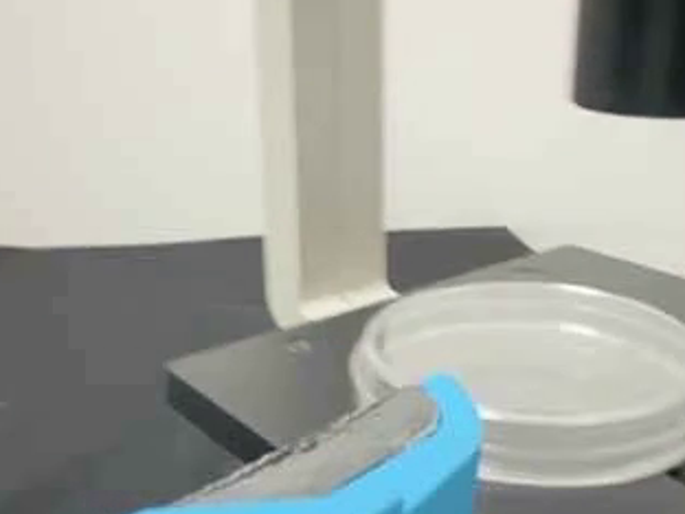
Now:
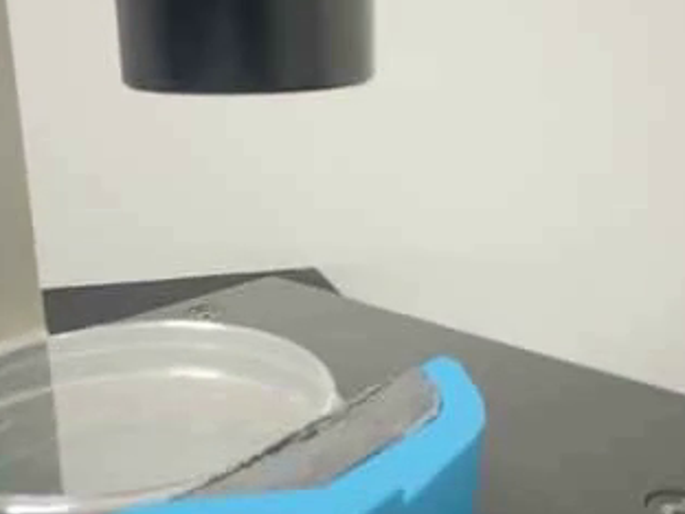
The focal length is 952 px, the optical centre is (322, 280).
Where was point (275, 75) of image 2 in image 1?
out of view
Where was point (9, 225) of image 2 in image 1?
[367, 205]
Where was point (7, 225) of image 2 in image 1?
[366, 205]
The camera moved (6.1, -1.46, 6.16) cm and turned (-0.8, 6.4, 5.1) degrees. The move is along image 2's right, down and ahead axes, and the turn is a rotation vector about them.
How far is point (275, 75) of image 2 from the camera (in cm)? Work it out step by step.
In image 1: out of view, so can't triangulate
Depth ≈ 15.2 cm
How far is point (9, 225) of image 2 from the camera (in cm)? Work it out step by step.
In image 1: (367, 205)
Lens distortion: small
Corrected for the turn = (367, 205) rotated by (0.8, -6.4, -5.1) degrees = (253, 193)
Disparity in x = 253 - 9 = 244 px
Pixels from centre = 253 - 322 = -69 px
Depth = (focal length · move right - pixels from centre · move ahead) / disparity = (952 · 6.1 - (-69) · 6.16) / 244 = (5807.2 - (-425.04)) / 244 = 6232.24 / 244 = 25.5 cm
